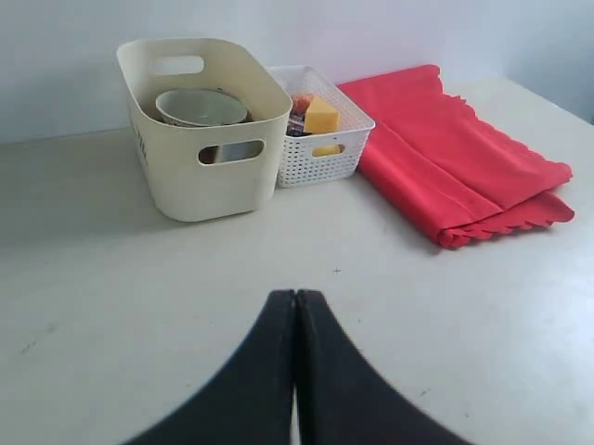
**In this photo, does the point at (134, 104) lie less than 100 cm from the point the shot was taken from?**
Yes.

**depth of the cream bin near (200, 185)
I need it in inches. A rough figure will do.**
About 21 in.

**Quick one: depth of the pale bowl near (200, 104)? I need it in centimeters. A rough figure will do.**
About 70 cm.

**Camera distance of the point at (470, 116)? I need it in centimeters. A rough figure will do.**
About 85 cm.

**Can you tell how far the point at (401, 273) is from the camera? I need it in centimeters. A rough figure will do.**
About 54 cm.

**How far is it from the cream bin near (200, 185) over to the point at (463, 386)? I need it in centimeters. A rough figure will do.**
About 34 cm.

